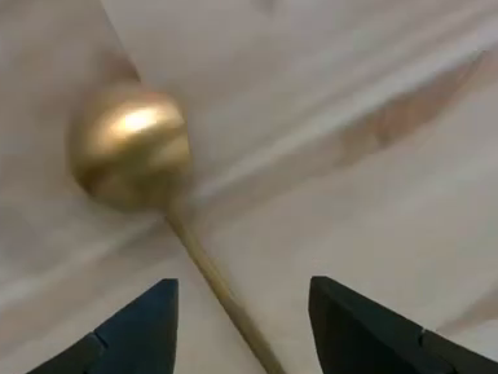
To place a cup beside the handle at pixel (234, 317) on the side away from the all-gold spoon at pixel (128, 148), should it go right or left of the handle at pixel (234, 317) in the image?
A: left B: right
B

Suppose the all-gold spoon at pixel (128, 148) stays put and the handle at pixel (234, 317) is blown away from it. Would the handle at pixel (234, 317) drift to the right in the photo?
A: no B: yes
B

